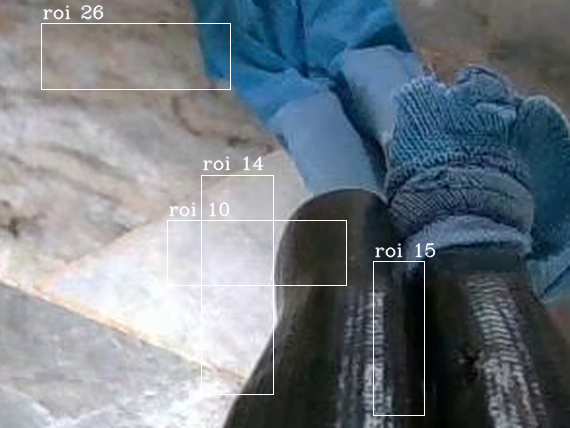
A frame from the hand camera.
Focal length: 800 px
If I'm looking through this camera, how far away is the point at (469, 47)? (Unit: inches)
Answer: around 23.9 inches
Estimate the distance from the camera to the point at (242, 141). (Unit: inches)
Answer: around 26.1 inches
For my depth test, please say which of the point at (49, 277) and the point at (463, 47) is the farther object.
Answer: the point at (49, 277)
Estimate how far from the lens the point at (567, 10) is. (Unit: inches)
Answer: around 23.0 inches
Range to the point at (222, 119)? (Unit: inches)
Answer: around 26.2 inches
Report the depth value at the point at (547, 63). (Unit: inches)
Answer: around 23.3 inches
